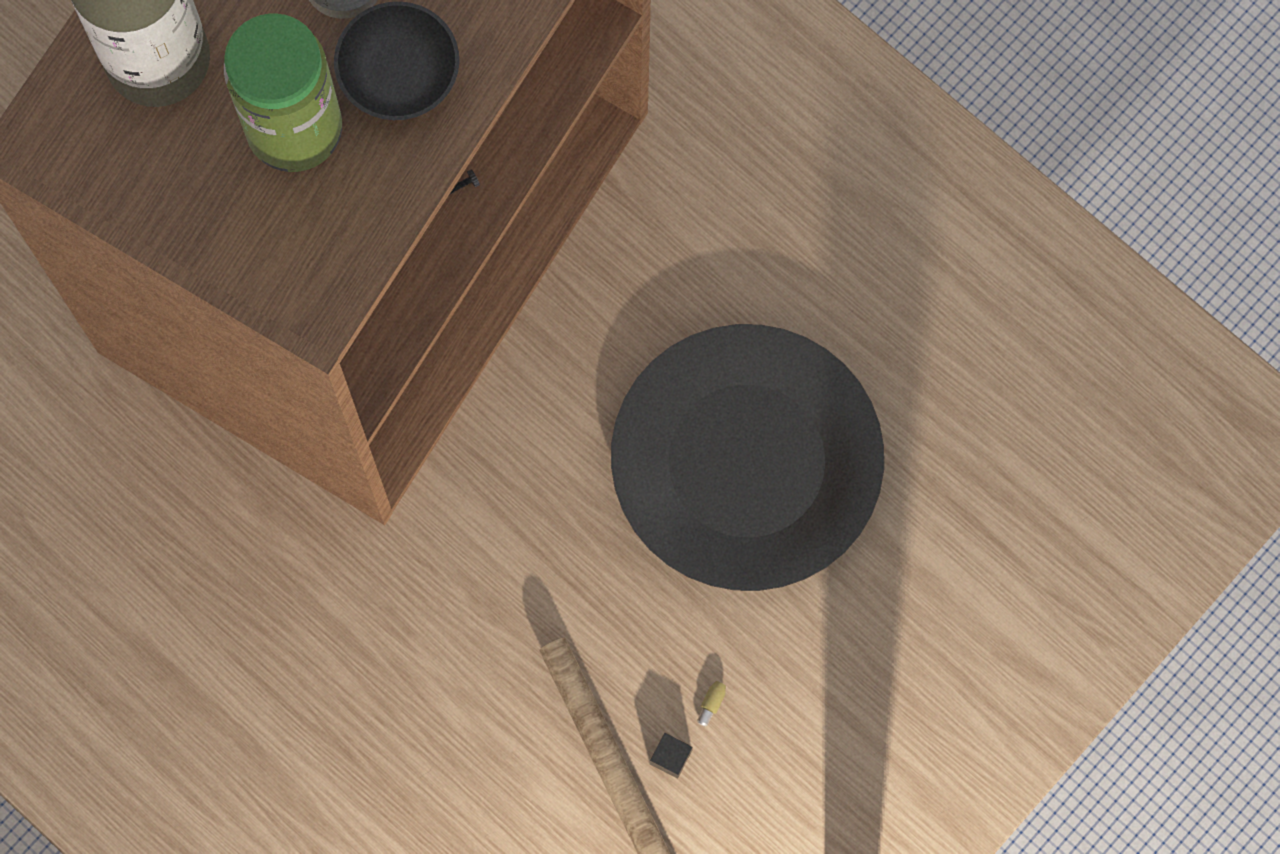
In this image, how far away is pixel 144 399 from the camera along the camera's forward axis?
2.70 meters

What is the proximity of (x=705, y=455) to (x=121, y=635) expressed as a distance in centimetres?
52.6

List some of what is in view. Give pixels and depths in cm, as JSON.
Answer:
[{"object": "plate", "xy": [747, 457], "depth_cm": 268.3}, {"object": "bowl", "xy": [396, 60], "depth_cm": 220.4}]

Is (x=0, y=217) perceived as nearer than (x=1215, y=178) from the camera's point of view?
Yes

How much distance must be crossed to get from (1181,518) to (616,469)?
492mm

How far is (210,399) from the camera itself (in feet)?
8.46

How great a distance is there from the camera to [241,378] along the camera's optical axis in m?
2.38

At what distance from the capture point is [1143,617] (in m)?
2.66

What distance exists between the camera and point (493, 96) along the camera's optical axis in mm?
2202

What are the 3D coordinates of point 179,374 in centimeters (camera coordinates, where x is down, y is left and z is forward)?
(-4.3, 38.0, 254.8)

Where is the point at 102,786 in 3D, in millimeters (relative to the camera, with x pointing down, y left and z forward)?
(305, 456, 2618)

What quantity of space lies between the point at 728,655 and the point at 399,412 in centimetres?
35.5

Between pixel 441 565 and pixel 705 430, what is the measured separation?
25.8cm

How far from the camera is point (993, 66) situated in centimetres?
344.7

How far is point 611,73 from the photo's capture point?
2.67 m

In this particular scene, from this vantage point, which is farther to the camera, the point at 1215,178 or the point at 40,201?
the point at 1215,178

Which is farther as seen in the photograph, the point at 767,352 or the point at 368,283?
the point at 767,352

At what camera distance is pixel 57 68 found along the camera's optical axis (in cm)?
220.5
